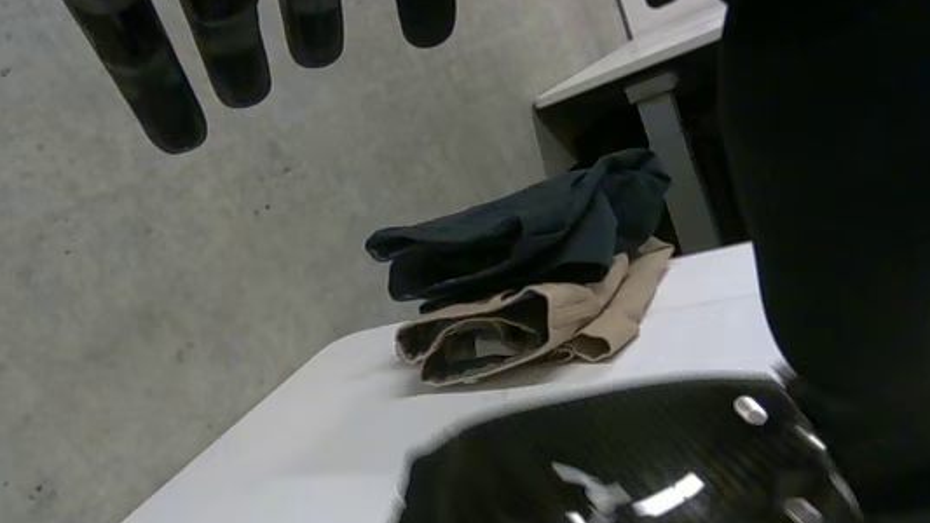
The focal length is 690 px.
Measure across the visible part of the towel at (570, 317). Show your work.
Physical size ≈ 23.0 cm
Opposite edges: (420, 367), (655, 289)
Size in the image = √((655 − 420)² + (367 − 289)²) = 248 px
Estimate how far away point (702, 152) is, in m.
1.697
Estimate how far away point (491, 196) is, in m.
1.471
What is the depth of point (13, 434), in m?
0.627
